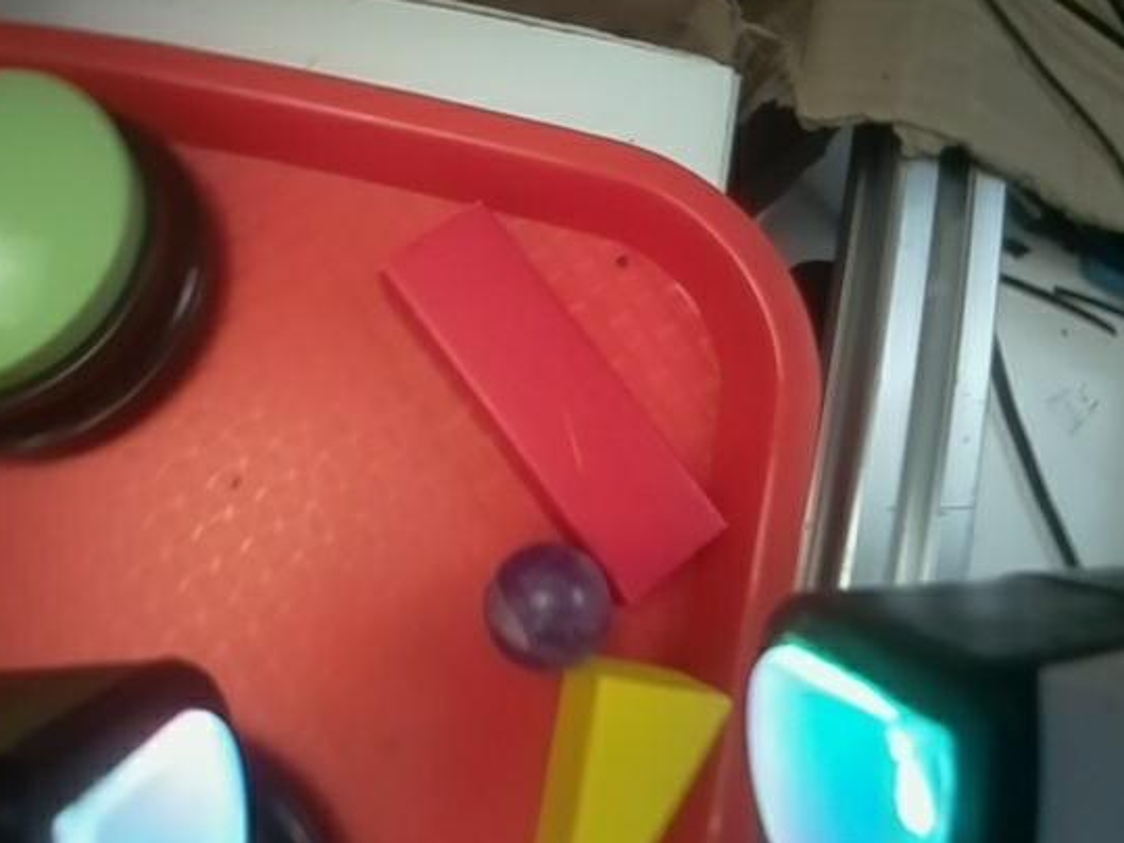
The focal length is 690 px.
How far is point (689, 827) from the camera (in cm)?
14.1
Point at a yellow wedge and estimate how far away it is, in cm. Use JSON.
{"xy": [614, 789], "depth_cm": 12.5}
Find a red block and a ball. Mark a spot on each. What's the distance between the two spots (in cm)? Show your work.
Red block: at (551, 430), depth ≈ 15.0 cm
Ball: at (547, 606), depth ≈ 13.5 cm
Offset in the image plane ≈ 3.5 cm
Depth offset = 15.0 − 13.5 = 1.5 cm
Total distance = √(offset in the image plane² + depth offset²) = √(3.5² + 1.5²) = 3.8 cm
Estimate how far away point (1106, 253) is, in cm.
17.6
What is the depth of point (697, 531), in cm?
14.9
